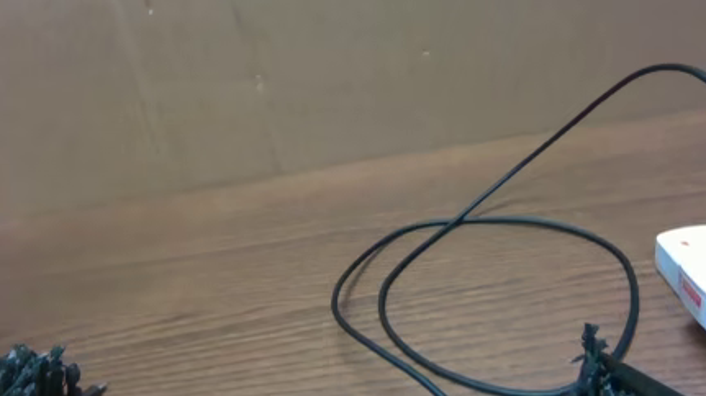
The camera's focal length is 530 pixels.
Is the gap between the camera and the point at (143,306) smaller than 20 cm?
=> no
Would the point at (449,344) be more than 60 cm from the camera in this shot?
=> no
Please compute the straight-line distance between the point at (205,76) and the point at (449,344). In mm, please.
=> A straight line from the point at (205,76) to the point at (449,344) would be 422 mm long.
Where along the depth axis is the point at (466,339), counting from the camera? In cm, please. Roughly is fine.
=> From the lens, the point at (466,339) is about 35 cm away.
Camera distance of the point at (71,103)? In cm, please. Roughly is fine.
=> The distance between the lens and the point at (71,103) is 63 cm.
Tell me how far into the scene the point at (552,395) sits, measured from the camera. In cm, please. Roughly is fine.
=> The depth of the point at (552,395) is 30 cm.
